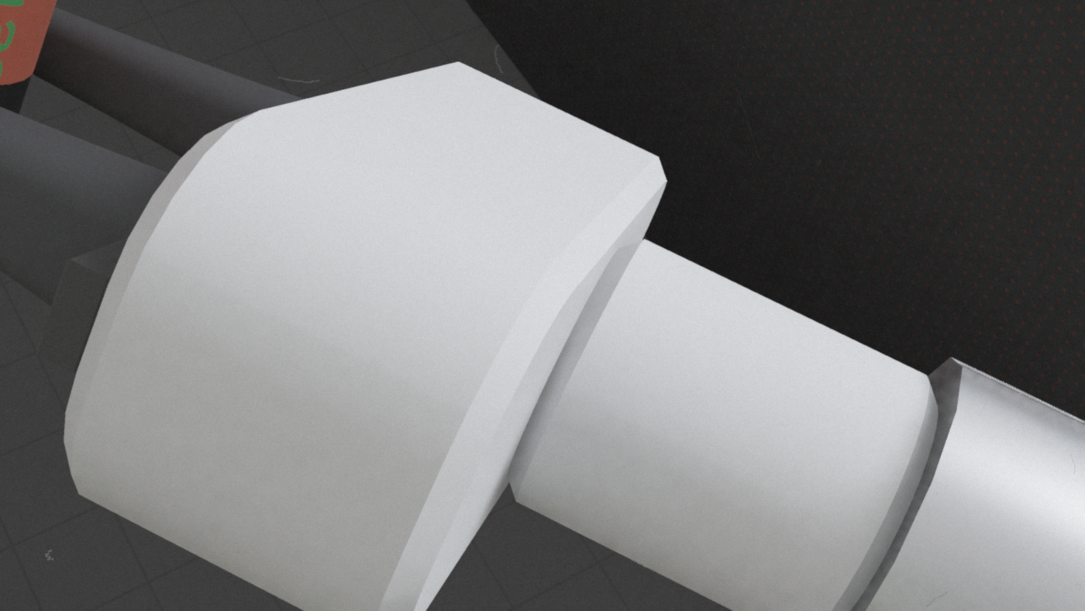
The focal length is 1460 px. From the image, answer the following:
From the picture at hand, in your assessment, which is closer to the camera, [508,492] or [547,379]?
[547,379]

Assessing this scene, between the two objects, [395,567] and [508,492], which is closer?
[395,567]

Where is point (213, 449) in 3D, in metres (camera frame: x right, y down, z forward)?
(-0.038, 0.016, 0.167)

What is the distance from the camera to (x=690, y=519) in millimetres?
208

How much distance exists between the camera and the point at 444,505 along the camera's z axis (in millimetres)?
165

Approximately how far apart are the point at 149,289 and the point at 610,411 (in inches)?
2.77

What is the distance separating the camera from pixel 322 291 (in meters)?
0.163

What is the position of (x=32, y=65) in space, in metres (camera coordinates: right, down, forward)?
(-0.086, -0.041, 0.246)

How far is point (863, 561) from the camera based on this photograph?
0.204 meters

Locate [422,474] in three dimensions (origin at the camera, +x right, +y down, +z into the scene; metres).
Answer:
(-0.013, 0.019, 0.162)

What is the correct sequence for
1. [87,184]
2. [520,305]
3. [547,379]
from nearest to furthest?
[520,305], [87,184], [547,379]

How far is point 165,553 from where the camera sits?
581 mm

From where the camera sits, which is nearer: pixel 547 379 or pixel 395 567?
pixel 395 567

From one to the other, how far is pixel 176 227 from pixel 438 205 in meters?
0.031

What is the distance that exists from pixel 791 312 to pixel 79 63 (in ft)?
0.455

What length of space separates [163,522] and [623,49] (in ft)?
3.082

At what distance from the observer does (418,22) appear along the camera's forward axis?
2.459 feet

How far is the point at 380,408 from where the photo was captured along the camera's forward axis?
16.2 centimetres

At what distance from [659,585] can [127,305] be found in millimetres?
451

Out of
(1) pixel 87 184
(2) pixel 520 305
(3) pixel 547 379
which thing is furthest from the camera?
(3) pixel 547 379

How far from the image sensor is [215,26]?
2.416 ft

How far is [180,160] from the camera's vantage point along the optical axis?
0.171 metres
